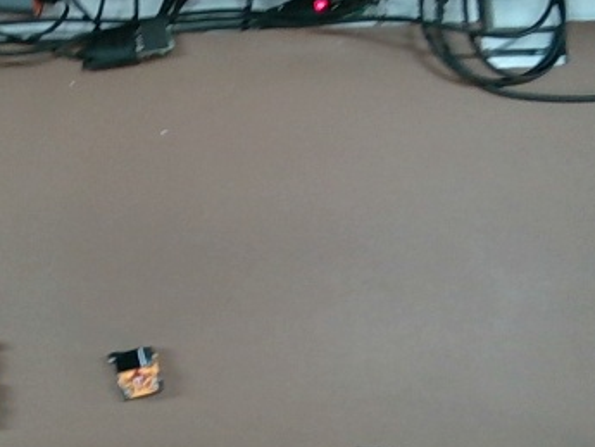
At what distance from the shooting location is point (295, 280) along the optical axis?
0.616 meters

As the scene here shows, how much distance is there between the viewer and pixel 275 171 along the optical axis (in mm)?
634

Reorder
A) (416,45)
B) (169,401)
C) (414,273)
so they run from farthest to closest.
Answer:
(416,45), (414,273), (169,401)

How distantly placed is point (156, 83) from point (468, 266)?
34.0 centimetres

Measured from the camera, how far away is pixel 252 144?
63.8 cm

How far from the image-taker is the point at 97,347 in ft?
1.937

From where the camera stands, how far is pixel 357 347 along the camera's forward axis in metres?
0.607

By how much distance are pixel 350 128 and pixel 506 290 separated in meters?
0.204

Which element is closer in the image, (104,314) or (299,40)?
(104,314)

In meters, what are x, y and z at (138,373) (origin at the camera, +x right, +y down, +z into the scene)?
(-0.137, 0.129, 0.561)

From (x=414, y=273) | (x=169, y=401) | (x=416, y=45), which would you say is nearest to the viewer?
(x=169, y=401)

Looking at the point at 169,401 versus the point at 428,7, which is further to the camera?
the point at 428,7

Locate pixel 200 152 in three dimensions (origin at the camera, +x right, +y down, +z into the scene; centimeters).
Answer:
(-9.3, -6.7, 63.3)

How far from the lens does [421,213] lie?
0.636 meters

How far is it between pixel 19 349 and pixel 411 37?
47.5cm

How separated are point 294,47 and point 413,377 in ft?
1.079

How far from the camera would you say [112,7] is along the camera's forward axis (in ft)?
2.138

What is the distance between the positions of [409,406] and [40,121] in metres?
0.435

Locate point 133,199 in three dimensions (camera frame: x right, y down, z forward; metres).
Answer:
(-0.155, -0.023, 0.620)

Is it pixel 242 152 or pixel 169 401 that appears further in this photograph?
pixel 242 152

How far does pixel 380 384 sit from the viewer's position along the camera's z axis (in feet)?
1.976

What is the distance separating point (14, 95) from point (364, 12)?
1.153 feet

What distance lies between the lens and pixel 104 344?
591mm
